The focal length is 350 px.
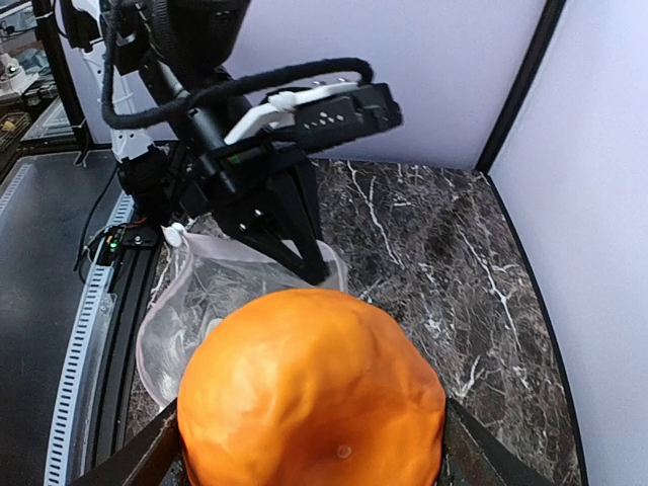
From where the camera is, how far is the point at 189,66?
18.5 centimetres

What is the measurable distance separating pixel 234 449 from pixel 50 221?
75.3cm

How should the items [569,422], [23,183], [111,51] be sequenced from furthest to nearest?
[23,183] → [569,422] → [111,51]

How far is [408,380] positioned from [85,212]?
2.384ft

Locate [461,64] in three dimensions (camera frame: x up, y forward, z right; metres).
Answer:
(0.377, 0.619, 0.309)

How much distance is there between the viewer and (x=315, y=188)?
0.227 meters

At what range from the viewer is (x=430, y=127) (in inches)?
29.42

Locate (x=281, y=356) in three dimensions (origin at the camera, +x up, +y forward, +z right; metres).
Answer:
(-0.023, 0.067, -0.007)

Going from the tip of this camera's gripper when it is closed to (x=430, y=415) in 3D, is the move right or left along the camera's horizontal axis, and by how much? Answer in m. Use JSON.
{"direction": "right", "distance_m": 0.029}

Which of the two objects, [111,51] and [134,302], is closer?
[111,51]

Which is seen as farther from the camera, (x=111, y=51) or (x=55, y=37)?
(x=55, y=37)

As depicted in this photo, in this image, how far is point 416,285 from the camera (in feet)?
1.884

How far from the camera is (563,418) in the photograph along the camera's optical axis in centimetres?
43.0

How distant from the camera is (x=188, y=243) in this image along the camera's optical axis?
0.239m

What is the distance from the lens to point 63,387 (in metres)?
0.399

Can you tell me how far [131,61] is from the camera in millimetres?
203

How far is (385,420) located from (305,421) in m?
0.021

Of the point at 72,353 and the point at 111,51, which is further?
the point at 72,353

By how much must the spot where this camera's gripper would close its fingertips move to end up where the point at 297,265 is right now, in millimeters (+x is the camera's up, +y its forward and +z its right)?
(37, 142, -12)

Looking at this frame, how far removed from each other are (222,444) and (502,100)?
33.97 inches

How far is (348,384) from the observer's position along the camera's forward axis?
6.9cm

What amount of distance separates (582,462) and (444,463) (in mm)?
594

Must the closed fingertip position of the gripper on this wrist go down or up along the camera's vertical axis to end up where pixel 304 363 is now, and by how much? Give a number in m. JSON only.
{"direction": "up", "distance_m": 0.028}

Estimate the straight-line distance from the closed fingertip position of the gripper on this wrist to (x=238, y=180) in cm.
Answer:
13.3

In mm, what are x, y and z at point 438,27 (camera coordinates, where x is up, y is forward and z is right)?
(421, 558, 243)

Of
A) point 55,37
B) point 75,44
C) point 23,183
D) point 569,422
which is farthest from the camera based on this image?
point 23,183

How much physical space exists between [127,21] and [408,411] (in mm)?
273
